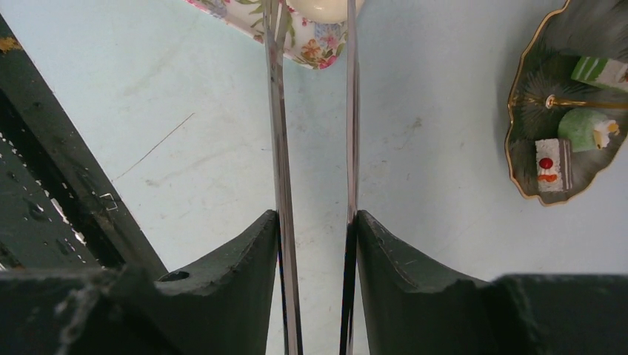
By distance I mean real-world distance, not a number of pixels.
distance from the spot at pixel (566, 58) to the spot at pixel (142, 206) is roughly 48 cm
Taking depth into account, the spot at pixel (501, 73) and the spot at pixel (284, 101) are 25 cm apart.
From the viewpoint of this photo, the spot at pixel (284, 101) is 26 cm away.
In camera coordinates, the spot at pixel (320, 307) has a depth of 34 cm.
